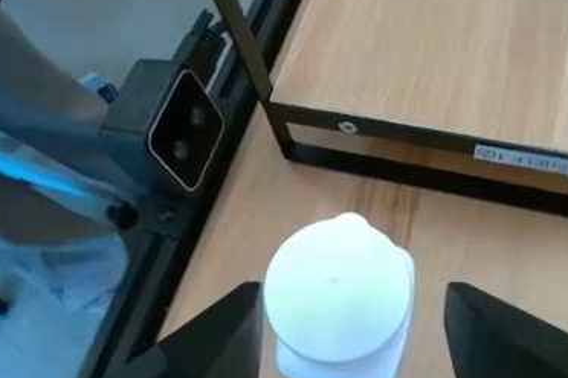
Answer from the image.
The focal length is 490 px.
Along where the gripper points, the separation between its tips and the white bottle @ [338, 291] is 17 mm.
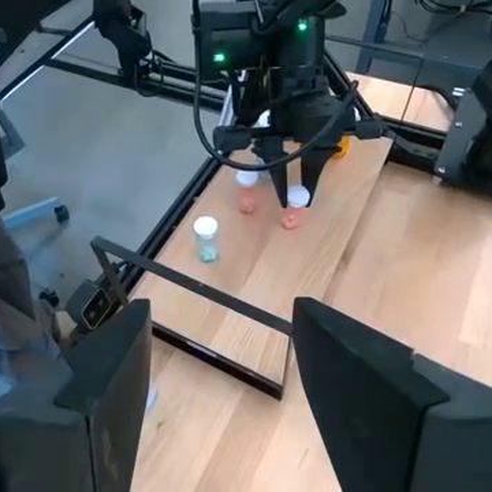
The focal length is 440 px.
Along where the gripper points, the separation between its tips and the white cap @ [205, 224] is 381 mm.
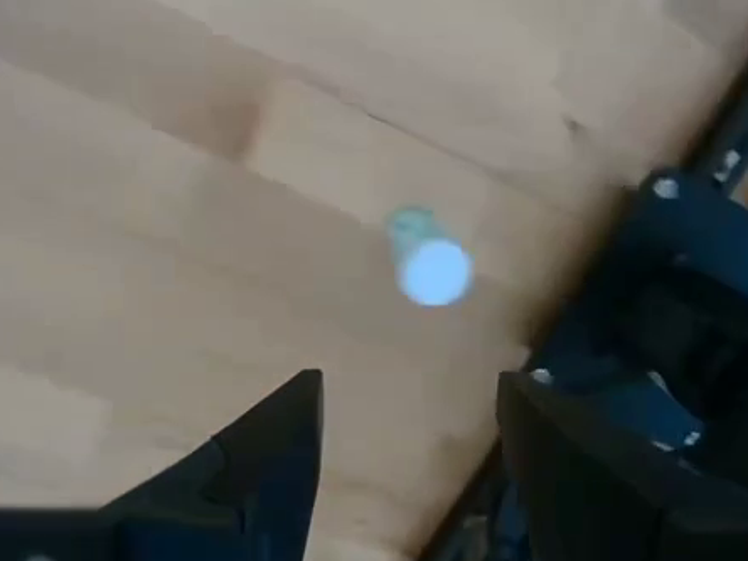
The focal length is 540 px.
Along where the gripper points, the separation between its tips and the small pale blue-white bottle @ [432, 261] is 104 mm.
